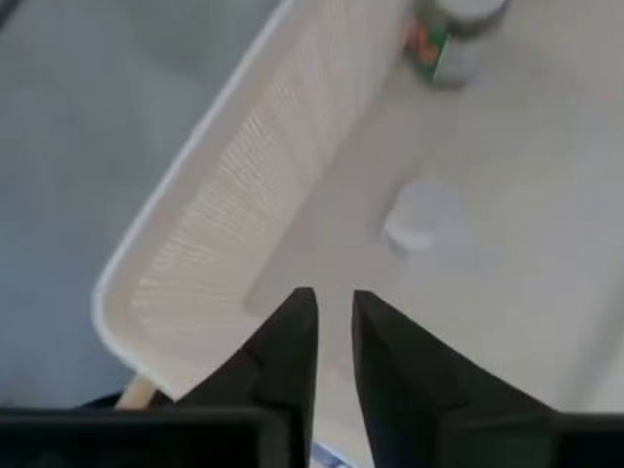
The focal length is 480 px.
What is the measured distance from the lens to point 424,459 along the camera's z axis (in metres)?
0.07

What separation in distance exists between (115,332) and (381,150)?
0.28 meters

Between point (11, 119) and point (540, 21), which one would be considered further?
point (11, 119)

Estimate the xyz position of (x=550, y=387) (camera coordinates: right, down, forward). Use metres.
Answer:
(0.182, 0.117, 0.371)

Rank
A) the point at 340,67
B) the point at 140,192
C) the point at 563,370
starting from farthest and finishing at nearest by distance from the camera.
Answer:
the point at 140,192 → the point at 563,370 → the point at 340,67

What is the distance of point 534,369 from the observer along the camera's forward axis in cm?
37.5

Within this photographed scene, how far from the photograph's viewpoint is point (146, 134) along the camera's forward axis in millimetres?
1360

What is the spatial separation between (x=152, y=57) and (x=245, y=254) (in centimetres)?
126.7

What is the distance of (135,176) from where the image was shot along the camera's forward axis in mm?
1338

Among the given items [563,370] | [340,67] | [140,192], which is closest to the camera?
[340,67]

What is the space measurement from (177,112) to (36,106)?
1.464 ft

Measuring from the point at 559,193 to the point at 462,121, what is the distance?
3.86 inches

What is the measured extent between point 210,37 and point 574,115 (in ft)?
3.98

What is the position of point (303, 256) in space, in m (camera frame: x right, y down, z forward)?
(-0.007, 0.019, 0.403)

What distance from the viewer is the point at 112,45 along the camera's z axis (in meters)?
1.42

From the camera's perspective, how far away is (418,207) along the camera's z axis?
1.326 ft

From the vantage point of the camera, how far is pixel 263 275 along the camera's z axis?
1.316 ft

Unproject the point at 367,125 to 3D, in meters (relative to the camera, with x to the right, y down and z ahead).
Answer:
(0.048, -0.094, 0.417)

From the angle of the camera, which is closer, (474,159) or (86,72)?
(474,159)

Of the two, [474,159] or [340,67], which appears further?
[474,159]

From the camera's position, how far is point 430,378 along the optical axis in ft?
0.22

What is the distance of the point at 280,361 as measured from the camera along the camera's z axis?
71 mm

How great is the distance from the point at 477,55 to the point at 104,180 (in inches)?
46.97
